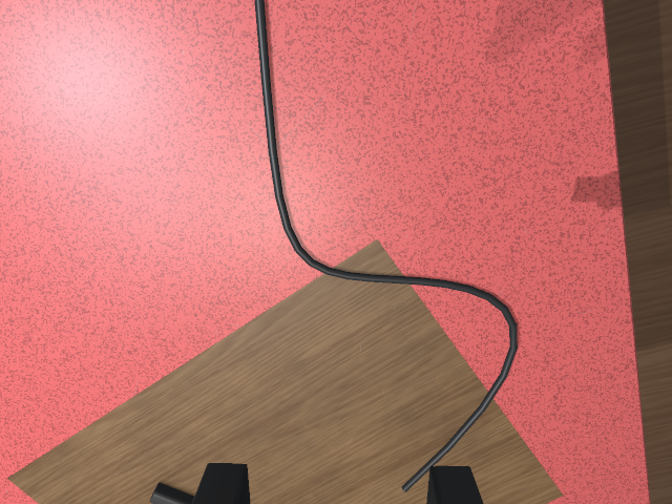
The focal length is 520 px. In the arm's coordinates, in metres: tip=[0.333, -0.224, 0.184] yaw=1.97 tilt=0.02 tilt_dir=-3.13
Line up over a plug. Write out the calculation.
Plug: pixel (170, 496)
Spot straight below the gripper: (340, 187)
Offset right in the picture ~ -0.151 m
Offset up in the picture ~ -0.281 m
Picture right, in the arm's axes = (cos(yaw), sin(yaw)) = (cos(1.97), sin(1.97)) = (-0.389, 0.921)
Picture up, in the arm's axes = (-sin(yaw), cos(yaw)) = (-0.921, -0.389)
Move = offset right * picture right + offset up * picture up = -0.151 * (-0.389, 0.921) + (-0.281) * (-0.921, -0.389) = (0.318, -0.030) m
New position = tip + move = (0.333, -0.224) + (0.318, -0.030) = (0.651, -0.254) m
Length of the move = sqrt(0.318**2 + (-0.030)**2) = 0.319 m
Lined up already (within 0.02 m)? 0.319 >= 0.02, so no
